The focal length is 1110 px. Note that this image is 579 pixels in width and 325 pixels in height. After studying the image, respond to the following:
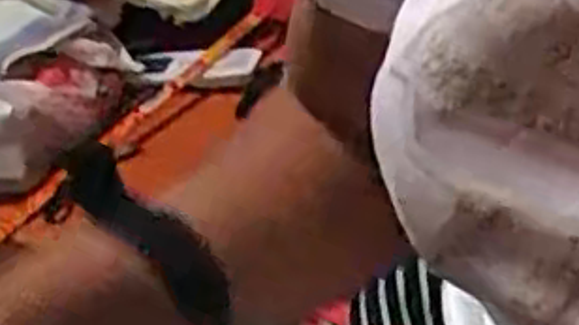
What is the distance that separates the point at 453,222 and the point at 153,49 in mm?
970

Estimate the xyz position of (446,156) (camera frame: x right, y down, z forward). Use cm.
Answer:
(3.3, -0.1, 23.8)

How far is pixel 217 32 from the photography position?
1.207 m

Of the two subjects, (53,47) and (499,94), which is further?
(53,47)

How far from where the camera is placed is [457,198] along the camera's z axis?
23.7 cm

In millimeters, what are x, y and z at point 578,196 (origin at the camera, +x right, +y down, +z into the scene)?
(53, 6, 212)

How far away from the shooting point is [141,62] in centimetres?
116.8

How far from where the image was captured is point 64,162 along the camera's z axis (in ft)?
3.505

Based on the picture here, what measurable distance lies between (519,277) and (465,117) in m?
0.034

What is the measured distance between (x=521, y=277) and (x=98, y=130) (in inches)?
35.84

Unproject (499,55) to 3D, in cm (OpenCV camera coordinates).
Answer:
(4.0, -2.0, 21.4)

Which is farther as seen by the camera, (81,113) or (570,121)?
(81,113)

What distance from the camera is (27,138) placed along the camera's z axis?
1066 millimetres

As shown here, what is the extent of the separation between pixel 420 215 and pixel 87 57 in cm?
92.1

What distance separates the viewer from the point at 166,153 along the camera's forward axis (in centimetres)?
108.3

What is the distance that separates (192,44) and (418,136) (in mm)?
978

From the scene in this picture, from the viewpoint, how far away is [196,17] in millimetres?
1201

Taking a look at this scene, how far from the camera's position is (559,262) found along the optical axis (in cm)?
22.0

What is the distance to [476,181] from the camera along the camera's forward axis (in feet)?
0.757

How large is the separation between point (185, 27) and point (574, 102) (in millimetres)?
1033
